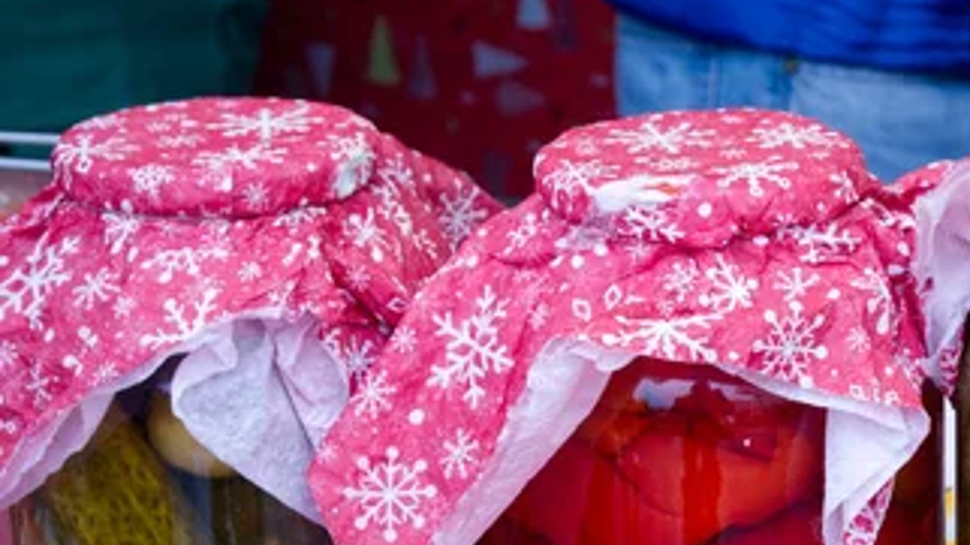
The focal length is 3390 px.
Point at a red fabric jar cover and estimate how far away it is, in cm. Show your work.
Pixel: (616, 299)
Endpoints: (314, 480), (905, 209)
Apparent span = √((905 - 314)² + (480 - 209)²) = 650 px
Real span ≈ 19.6 cm
Depth = focal length · real span / apparent span = 3390 · 19.6 / 650 = 102.2 cm
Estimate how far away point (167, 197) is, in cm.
104.5
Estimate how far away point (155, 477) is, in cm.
107.6
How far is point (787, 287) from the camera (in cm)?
101.1
